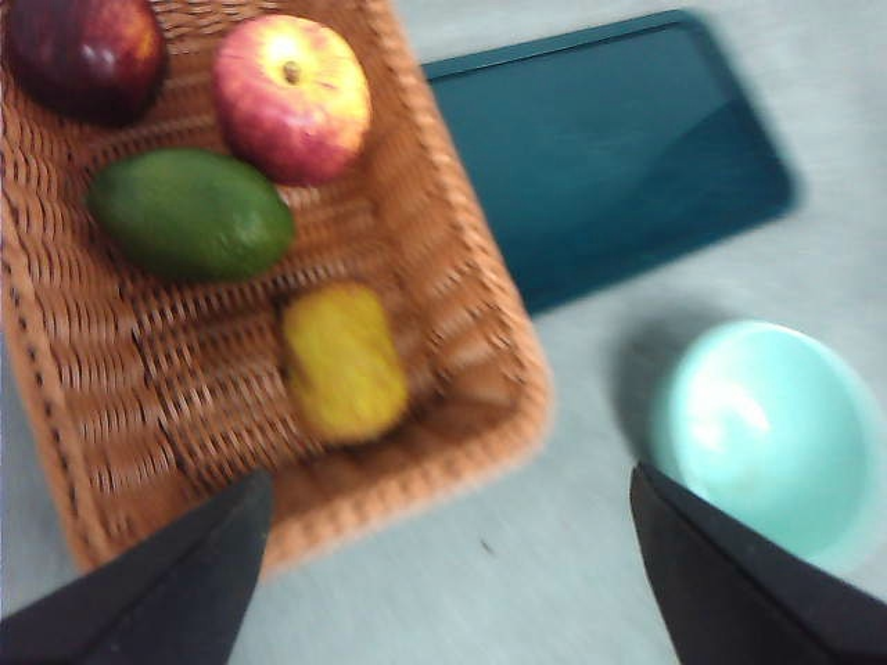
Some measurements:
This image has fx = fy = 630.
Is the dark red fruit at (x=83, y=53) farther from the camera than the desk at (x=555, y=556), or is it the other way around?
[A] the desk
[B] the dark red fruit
A

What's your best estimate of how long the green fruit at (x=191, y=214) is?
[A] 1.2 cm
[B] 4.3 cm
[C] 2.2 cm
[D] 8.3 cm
D

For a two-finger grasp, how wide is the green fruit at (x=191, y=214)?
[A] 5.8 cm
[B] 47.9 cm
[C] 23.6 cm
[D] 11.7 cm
A

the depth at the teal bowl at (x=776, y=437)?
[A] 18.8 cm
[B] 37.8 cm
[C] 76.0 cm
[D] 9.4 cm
B

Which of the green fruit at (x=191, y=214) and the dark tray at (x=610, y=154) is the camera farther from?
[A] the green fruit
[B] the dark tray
B

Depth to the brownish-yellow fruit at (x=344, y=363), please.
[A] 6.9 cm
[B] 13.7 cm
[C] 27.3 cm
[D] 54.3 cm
C

